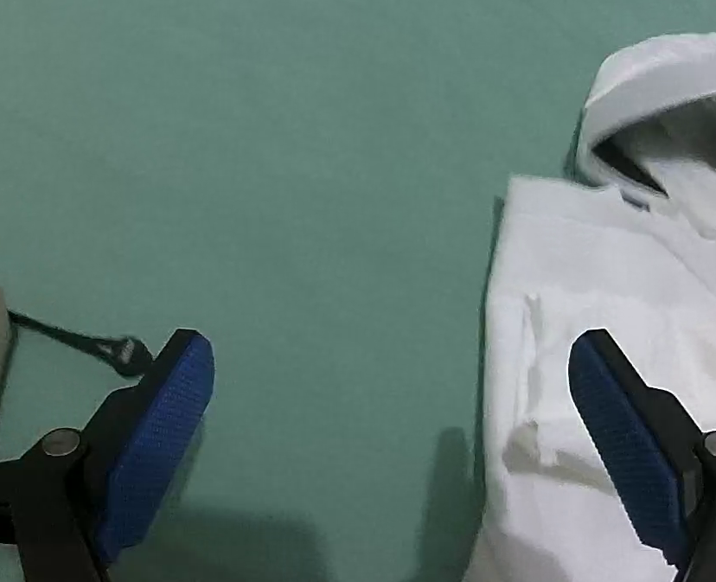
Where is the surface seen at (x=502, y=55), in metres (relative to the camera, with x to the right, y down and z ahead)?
(0.087, -0.139, 0.289)

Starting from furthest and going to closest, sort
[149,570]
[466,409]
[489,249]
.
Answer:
[489,249], [466,409], [149,570]

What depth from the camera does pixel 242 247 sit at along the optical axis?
20.2cm

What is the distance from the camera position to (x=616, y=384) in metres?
0.091

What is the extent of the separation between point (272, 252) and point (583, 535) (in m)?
0.152

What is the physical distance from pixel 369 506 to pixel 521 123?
20.1 cm

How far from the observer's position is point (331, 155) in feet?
0.756

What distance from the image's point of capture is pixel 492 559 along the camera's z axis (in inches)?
6.02

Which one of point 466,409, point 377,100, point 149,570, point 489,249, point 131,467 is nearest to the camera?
point 131,467

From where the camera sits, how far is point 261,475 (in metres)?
0.162

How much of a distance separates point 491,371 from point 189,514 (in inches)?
4.33

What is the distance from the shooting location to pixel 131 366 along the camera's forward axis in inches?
6.72

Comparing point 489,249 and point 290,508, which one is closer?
point 290,508

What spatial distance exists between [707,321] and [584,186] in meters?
0.091

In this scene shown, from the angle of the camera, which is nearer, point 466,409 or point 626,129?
point 466,409

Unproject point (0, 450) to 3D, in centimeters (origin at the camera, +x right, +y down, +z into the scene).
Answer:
(-12.2, 6.1, 14.9)

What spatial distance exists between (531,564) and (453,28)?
292 millimetres

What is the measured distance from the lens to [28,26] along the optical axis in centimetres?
24.9

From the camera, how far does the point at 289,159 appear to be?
227 millimetres

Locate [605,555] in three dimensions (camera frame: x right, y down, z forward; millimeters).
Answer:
(80, 94, 152)

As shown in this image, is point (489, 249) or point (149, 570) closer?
point (149, 570)

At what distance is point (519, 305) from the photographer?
0.620 ft

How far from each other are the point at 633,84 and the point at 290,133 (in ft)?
0.573
